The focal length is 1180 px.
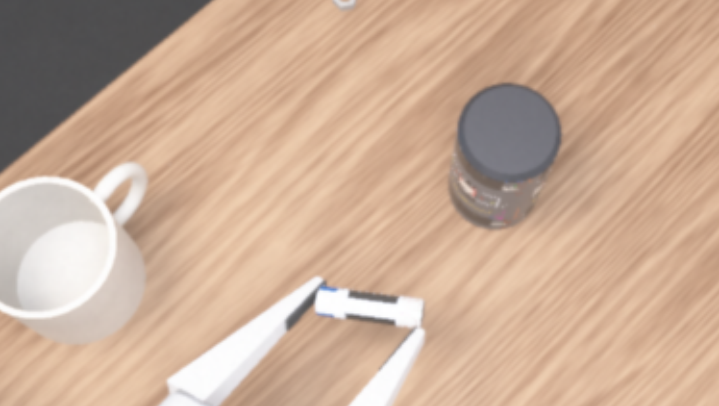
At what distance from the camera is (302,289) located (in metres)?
0.739

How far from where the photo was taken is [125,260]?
0.769m

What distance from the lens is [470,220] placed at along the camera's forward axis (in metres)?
0.827

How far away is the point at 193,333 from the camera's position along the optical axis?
820 millimetres

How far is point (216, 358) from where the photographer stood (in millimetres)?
701

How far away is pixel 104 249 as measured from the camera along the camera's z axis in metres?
0.834
